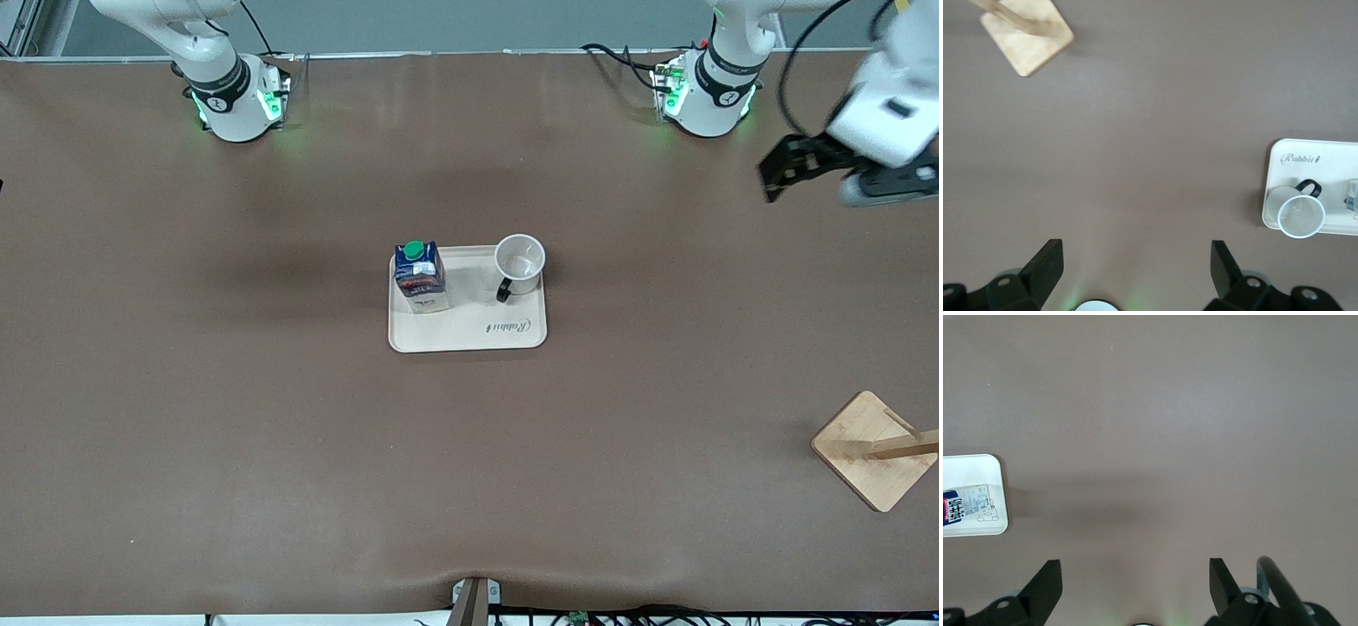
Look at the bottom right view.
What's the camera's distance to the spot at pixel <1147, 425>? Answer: About 25 in.
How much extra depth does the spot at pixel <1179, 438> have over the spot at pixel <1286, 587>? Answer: The gap is 20 in.
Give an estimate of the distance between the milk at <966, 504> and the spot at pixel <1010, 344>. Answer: About 16 in, straight-line.
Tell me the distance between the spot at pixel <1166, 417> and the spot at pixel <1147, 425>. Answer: Roughly 2 in.
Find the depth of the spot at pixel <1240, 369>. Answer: 24 in or so.
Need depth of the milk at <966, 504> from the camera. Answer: The camera is 23 in from the milk at <966, 504>.
